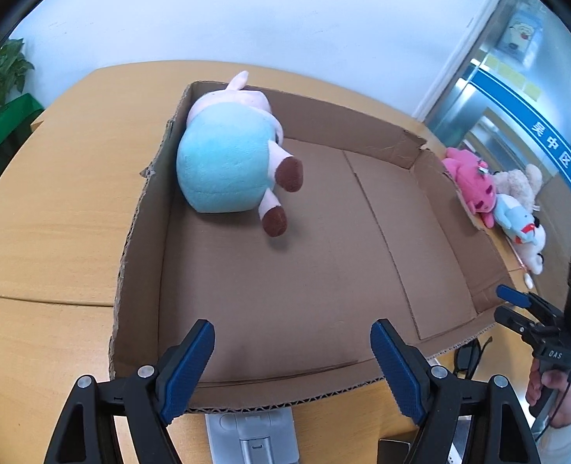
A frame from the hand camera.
Q1. I need the actual distance from the spot at pixel (427,100) to the spot at pixel (172,91), not the on-screen one. Tell me briefly.
A1. distance from the spot at pixel (427,100) to the spot at pixel (172,91) is roughly 104.3 centimeters

Q2. need distance the spot at pixel (205,91) to the spot at pixel (455,323)
Tell me briefly.
A2. Going straight from the spot at pixel (205,91) to the spot at pixel (455,323) covers 46.7 centimeters.

Q3. Depth estimate for the spot at pixel (216,153), please. Tell me briefly.
A3. Seen from the camera, the spot at pixel (216,153) lies at a depth of 17.5 centimeters.

